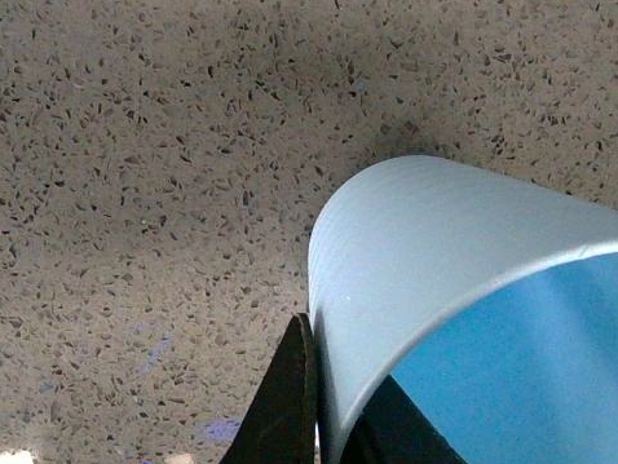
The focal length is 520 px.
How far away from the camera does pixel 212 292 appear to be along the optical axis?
0.156m

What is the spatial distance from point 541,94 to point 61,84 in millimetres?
146

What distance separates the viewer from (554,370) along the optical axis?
13.0 cm

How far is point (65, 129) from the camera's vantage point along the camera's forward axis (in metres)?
0.145

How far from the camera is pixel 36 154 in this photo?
0.473 feet

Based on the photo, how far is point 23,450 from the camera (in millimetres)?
154

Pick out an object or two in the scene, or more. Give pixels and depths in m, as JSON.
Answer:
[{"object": "cup", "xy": [462, 284], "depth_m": 0.066}]

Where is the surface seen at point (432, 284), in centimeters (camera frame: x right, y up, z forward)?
(1.7, -0.7, 7.1)

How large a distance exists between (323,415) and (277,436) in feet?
0.037

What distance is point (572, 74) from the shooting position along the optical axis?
0.549ft

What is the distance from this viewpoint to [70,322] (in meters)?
0.151

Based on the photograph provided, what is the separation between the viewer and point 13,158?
0.470 ft

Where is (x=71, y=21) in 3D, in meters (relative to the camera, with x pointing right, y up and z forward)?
(-0.068, 0.061, 0.142)

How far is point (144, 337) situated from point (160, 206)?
0.134 feet

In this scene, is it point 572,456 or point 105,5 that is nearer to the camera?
point 572,456

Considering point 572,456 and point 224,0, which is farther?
point 224,0

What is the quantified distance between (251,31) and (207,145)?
36 millimetres
